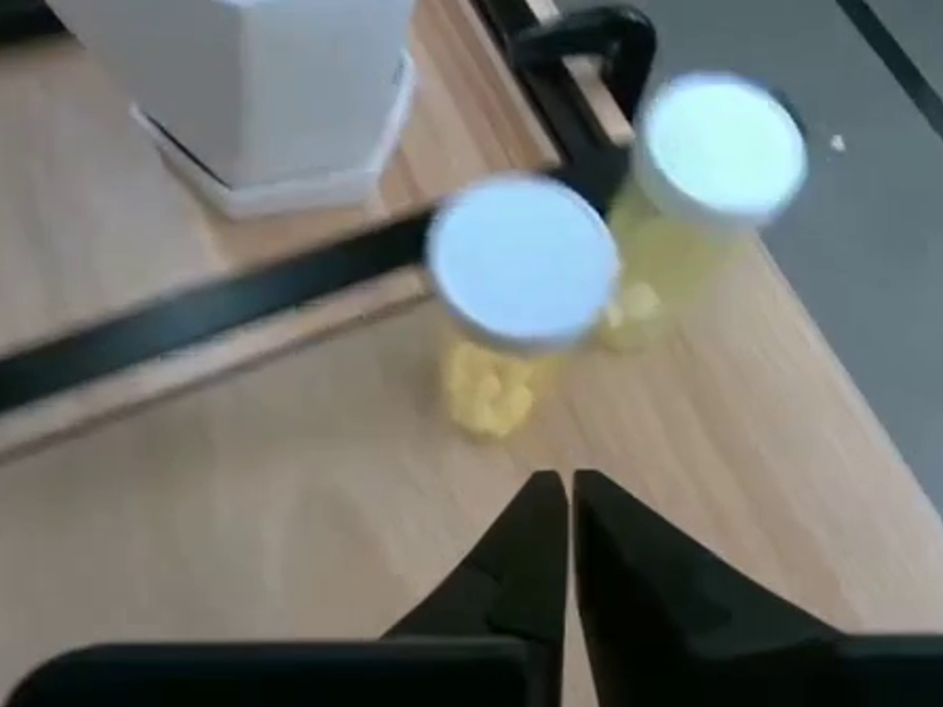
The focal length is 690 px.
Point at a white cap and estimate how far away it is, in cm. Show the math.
Pixel: (524, 260)
Opposite edges: (429, 261), (617, 261)
Apparent size = 617 - 429 = 188 px
Actual size ≈ 2.7 cm
Depth = focal length * actual size / apparent size = 690 * 2.7 / 188 = 9.9 cm
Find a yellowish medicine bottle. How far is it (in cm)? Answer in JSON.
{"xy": [720, 150], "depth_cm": 10.7}
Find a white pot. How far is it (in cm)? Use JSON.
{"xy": [271, 81], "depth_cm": 23.6}
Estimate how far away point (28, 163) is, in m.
0.321
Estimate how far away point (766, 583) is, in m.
0.145
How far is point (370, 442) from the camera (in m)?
0.145
